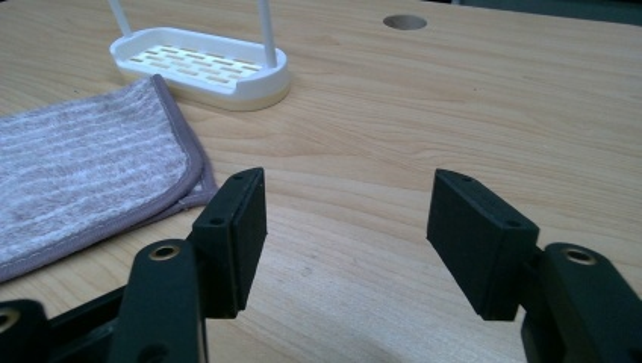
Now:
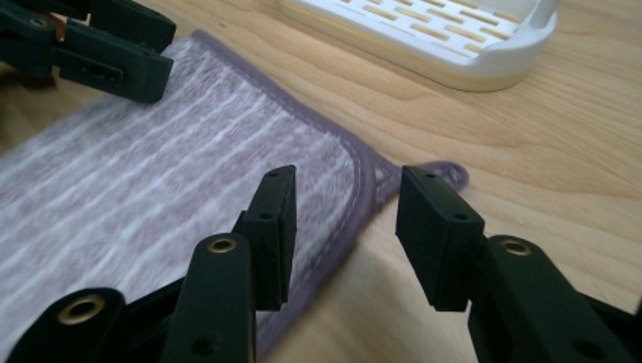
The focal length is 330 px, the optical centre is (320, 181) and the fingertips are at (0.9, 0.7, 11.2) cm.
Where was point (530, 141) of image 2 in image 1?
[274, 133]
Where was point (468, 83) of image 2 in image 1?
[237, 105]
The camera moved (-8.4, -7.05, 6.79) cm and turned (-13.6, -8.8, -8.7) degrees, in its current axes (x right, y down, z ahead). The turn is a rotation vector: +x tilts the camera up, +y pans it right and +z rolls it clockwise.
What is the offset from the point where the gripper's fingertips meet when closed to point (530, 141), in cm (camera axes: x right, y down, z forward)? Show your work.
Match in image 1: (274, 133)
Lens distortion: small
Without the rotation = (274, 133) rotated by (13.6, 8.8, 8.7) degrees = (338, 46)
Parallax in x = 338 - 530 = -192 px
Pixels from centre = 338 - 320 = 18 px
Depth = (focal length · move right - pixels from centre · move ahead) / parallax = (330 · (-8.4) - 18 · 6.79) / (-192) = (-2772 - 122.22) / (-192) = -2894.22 / (-192) = 15.1 cm
Right of the camera = (x - centre x) · depth / focal length = (530 - 320) · 15.1 / 330 = 9.6 cm
Down from the camera = (y - centre y) · depth / focal length = (141 - 181) · 15.1 / 330 = -1.8 cm
From the fingertips = (right, down, depth) - fingertips = (9.6, -1.8, 15.1) - (0.9, 0.7, 11.2) = (8.7, -2.5, 3.9) cm
Between the fingers? no
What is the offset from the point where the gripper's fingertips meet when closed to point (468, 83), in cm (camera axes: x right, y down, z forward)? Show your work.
Match in image 1: (237, 105)
Lens distortion: small
Without the rotation = (237, 105) rotated by (13.6, 8.8, 8.7) degrees = (304, 10)
Parallax in x = 304 - 468 = -164 px
Pixels from centre = 304 - 320 = -16 px
Depth = (focal length · move right - pixels from centre · move ahead) / parallax = (330 · (-8.4) - (-16) · 6.79) / (-164) = (-2772 - (-108.64)) / (-164) = -2663.36 / (-164) = 16.2 cm
Right of the camera = (x - centre x) · depth / focal length = (468 - 320) · 16.2 / 330 = 7.3 cm
Down from the camera = (y - centre y) · depth / focal length = (83 - 181) · 16.2 / 330 = -4.8 cm
From the fingertips = (right, down, depth) - fingertips = (7.3, -4.8, 16.2) - (0.9, 0.7, 11.2) = (6.4, -5.5, 5.0) cm
Between the fingers? no
